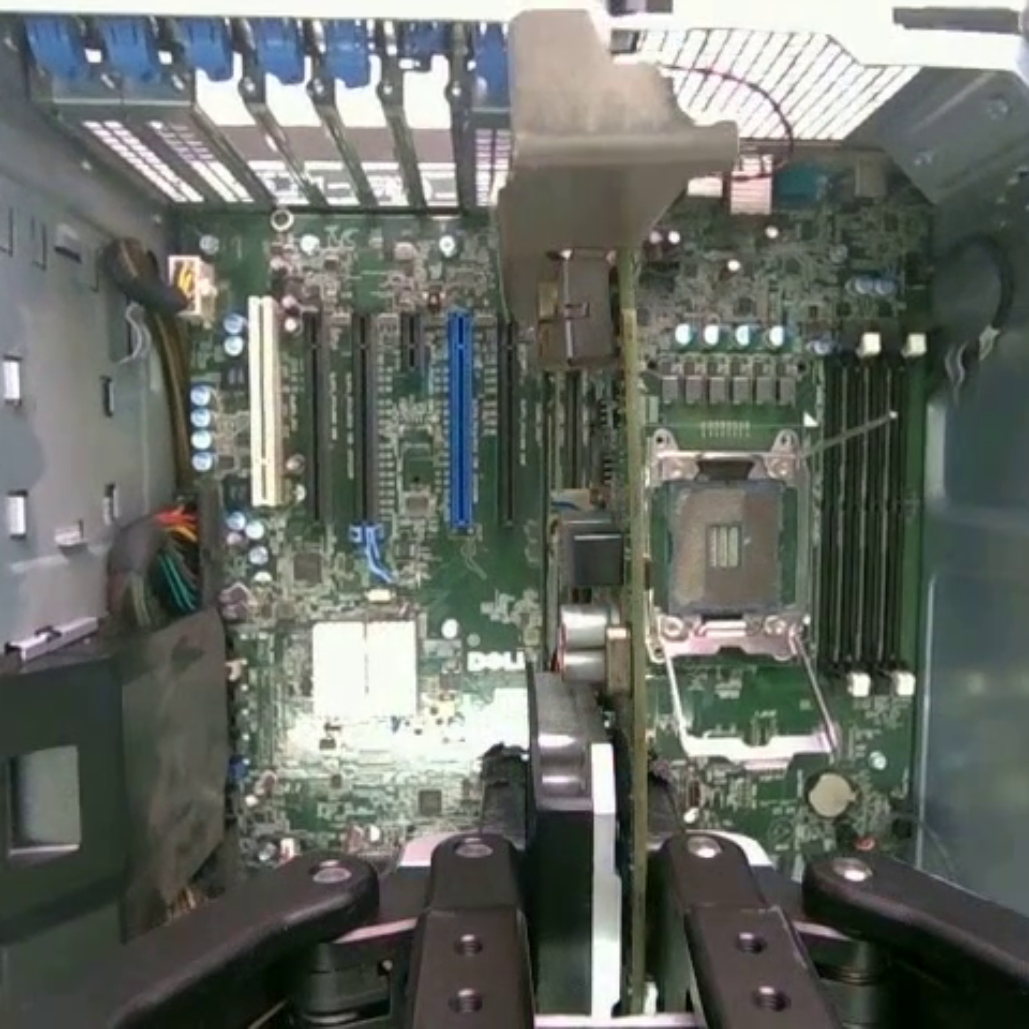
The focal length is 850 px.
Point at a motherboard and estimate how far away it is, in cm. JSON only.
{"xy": [365, 665], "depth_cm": 36.4}
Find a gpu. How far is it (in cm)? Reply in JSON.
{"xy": [590, 644], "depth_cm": 13.4}
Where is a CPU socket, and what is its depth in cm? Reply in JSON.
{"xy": [729, 534], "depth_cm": 37.4}
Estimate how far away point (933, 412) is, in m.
0.372
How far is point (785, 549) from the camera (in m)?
0.375
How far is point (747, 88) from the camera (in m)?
0.271
